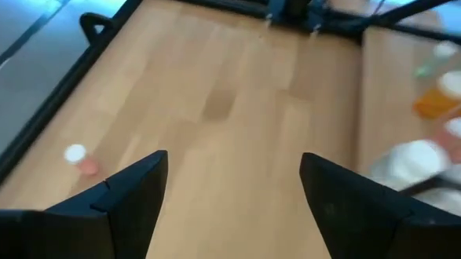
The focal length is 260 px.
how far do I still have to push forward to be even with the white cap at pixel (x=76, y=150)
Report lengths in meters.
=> 0.210 m
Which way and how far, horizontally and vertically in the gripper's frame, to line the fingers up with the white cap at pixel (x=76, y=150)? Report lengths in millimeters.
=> left by 194 mm, then down by 99 mm
